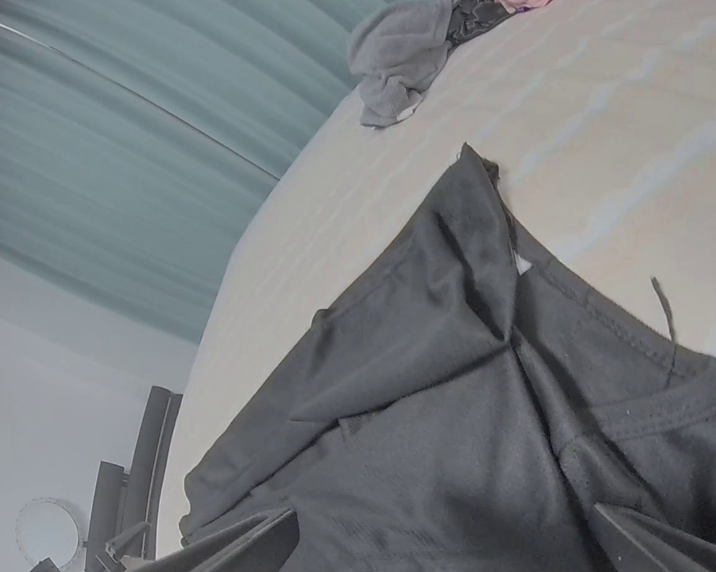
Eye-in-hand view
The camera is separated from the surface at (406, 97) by 0.40 m.
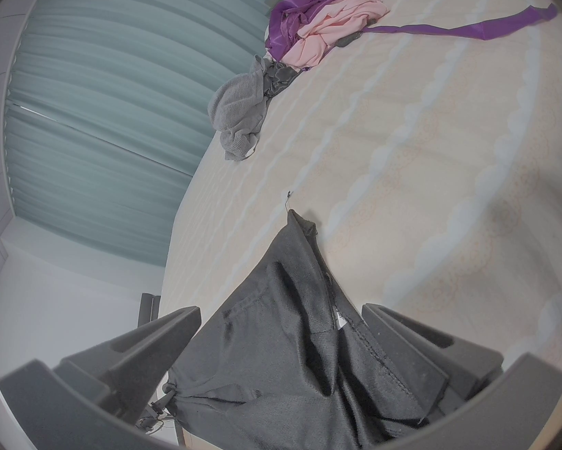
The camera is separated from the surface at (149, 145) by 1.25 m.
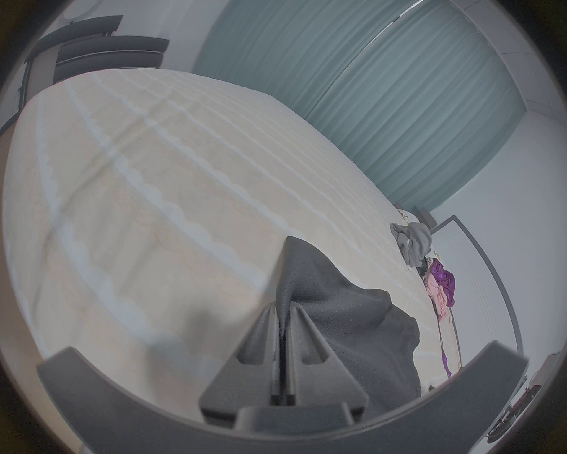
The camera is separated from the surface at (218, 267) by 0.11 m.
